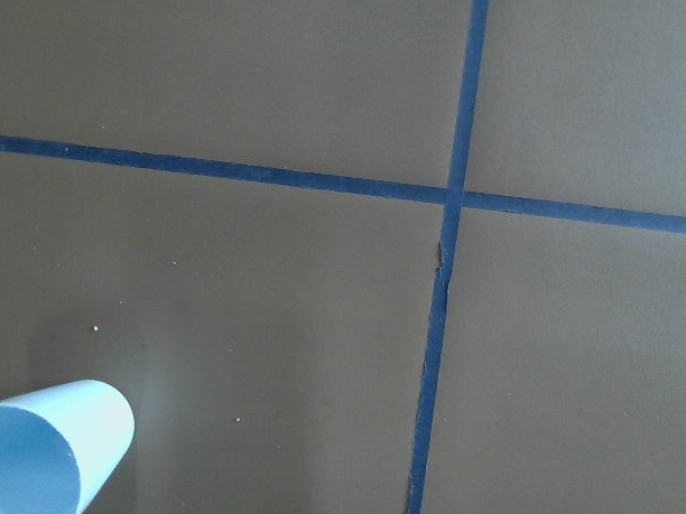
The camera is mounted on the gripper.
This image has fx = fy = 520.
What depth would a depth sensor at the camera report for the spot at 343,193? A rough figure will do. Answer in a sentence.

The range from the camera to the spot at 343,193 is 13 in.

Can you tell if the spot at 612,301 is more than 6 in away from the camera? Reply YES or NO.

YES.

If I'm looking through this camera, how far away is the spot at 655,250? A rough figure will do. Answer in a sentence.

The distance between the lens and the spot at 655,250 is 13 in.

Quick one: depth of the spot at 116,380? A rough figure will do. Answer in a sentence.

The estimated depth of the spot at 116,380 from the camera is 13 in.

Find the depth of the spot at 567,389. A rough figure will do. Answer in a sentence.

The image puts the spot at 567,389 at a depth of 13 in.

